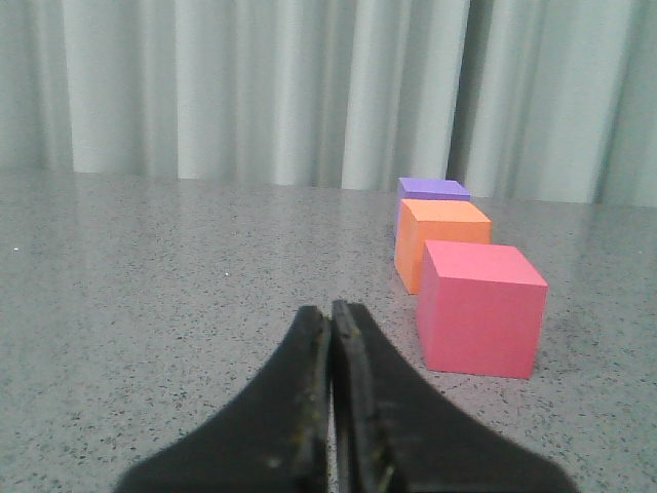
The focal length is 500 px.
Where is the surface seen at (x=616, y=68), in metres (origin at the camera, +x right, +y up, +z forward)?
(0.372, 0.201, 0.658)

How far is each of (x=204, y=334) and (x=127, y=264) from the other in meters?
0.14

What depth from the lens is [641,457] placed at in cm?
24.0

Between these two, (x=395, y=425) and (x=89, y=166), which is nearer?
(x=395, y=425)

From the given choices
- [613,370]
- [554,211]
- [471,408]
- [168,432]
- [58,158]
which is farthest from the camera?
[58,158]

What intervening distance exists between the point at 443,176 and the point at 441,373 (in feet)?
1.50

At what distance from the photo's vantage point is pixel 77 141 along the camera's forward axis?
682mm

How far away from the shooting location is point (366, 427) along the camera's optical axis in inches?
2.96

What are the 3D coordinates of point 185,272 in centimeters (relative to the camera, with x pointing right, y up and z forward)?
(-11.6, -4.0, 40.7)

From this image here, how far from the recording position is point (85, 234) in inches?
18.77

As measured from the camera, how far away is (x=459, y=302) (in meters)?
0.28

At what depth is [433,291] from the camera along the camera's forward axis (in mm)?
294

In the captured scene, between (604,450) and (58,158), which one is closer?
(604,450)

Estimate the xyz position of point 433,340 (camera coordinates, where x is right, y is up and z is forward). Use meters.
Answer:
(0.060, -0.068, 0.292)

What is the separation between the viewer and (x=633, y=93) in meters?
0.70

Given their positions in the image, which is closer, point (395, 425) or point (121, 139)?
point (395, 425)

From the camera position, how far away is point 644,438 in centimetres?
25.2

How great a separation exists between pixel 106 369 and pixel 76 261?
0.549 feet

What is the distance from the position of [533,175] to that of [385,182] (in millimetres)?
214

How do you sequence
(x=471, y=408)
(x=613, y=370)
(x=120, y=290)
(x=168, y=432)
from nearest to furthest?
(x=168, y=432), (x=471, y=408), (x=613, y=370), (x=120, y=290)

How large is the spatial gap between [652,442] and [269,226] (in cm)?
37.4

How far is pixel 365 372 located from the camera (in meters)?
0.09

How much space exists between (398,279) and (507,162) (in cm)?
39.0
